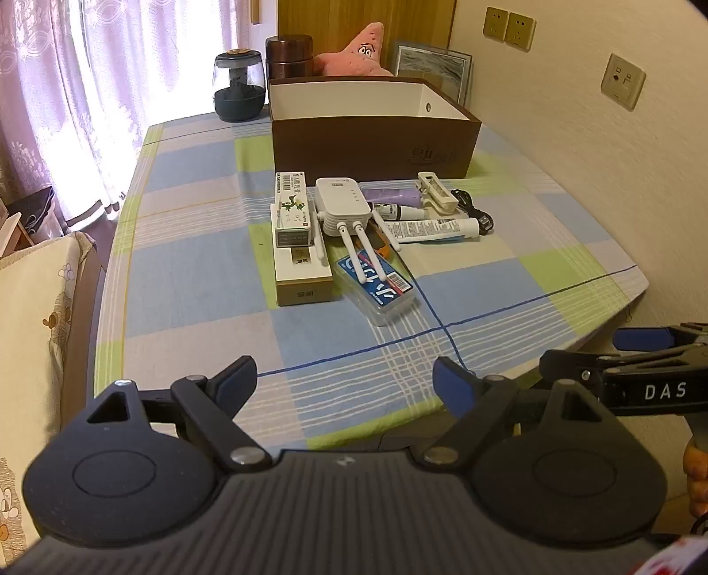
From the lens, the open brown box near (x=374, y=146) is about 47.9 cm away.
Between the white clip near (x=438, y=193) and the white router near (x=343, y=208), the one closer to the camera is the white router.
The camera sees the brown canister near (x=290, y=58) at a depth of 59.9 cm.
The estimated depth of the dark jar near (x=239, y=86) from the camera is 61.3 cm.
From the lens, the pink star plush near (x=363, y=49) is about 67.0 cm away.
Of the white tube near (x=436, y=230) and the green-white carton near (x=292, y=212), the one farther from the camera is the white tube.
Point (x=326, y=448) has a depth from the camera of 26.3 cm.
